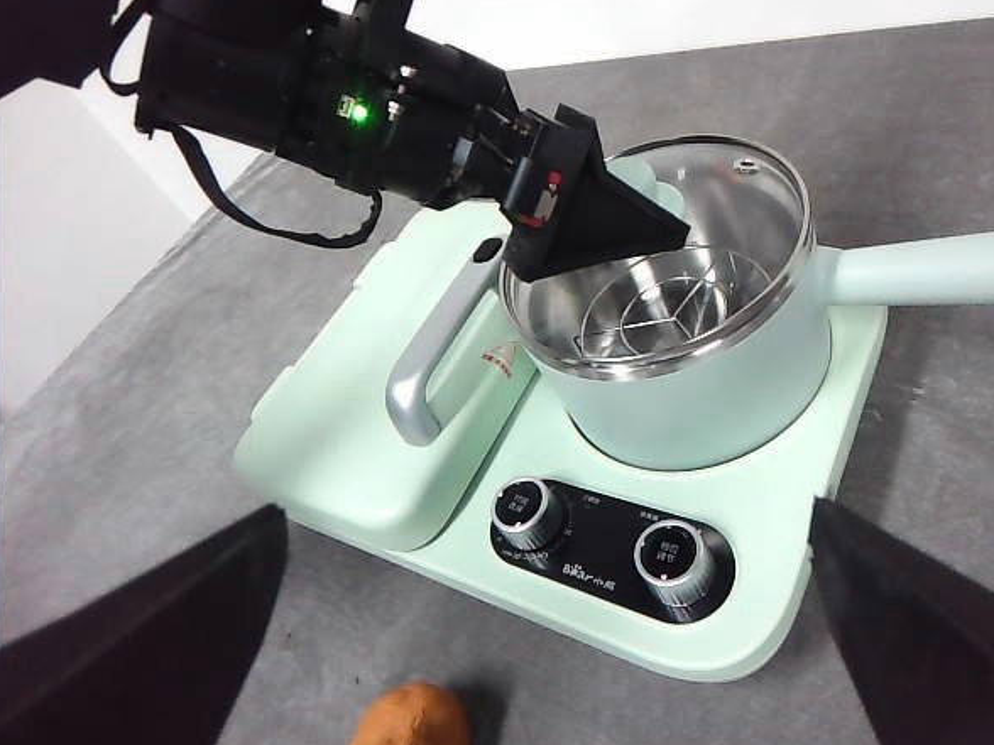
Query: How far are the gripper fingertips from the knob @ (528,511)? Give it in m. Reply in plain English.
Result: Measured from the fingertips, the knob @ (528,511) is 0.270 m away.
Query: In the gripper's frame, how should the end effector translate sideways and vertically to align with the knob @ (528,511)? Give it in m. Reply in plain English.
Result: The sideways and vertical offset from the gripper's axis to the knob @ (528,511) is 0.010 m left and 0.147 m down.
